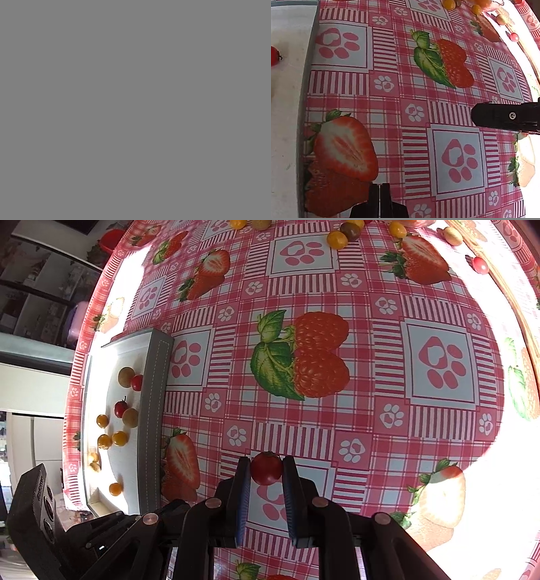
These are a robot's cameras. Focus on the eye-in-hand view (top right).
How far off is the grey-rimmed white tray at [306, 62] from whoever took this picture?
Looks like 128 millimetres.
Which of the point at [381, 137] or the point at [508, 209] is the shorter distance from the camera?
That would be the point at [381, 137].
how much further is the point at [518, 27] than the point at [386, 165] from the cam
by 261 millimetres
How far is the grey-rimmed white tray at [306, 62] away from the point at [293, 59]?
About 38 millimetres.
Compare the depth of the point at [293, 59] and the point at [483, 40]; which is closer to the camera?
The point at [293, 59], by the look of it.
Give an estimate of the distance between the point at [386, 165] and the point at [518, 27].
Roughly 513 millimetres in a straight line.
Using depth, how far is the point at [508, 209] from the point at [455, 174]?
roughly 106 millimetres
